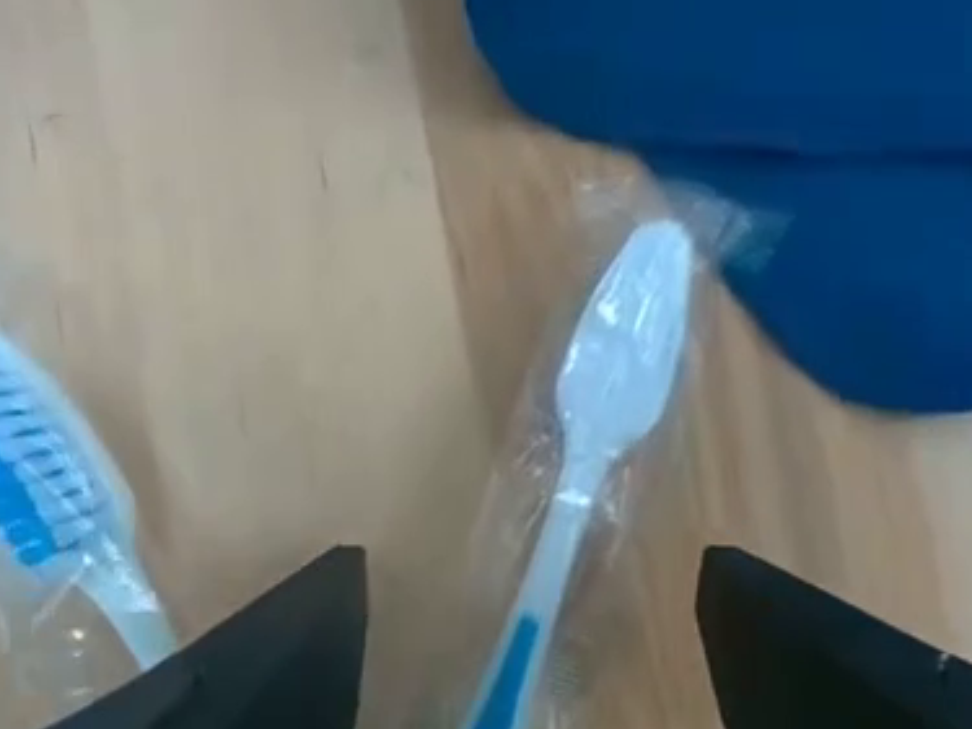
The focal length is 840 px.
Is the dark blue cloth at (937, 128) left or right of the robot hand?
Hmm, right.

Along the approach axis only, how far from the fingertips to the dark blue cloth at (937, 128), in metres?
Estimated 0.040 metres.

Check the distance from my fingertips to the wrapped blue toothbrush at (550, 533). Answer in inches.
0.3 inches.

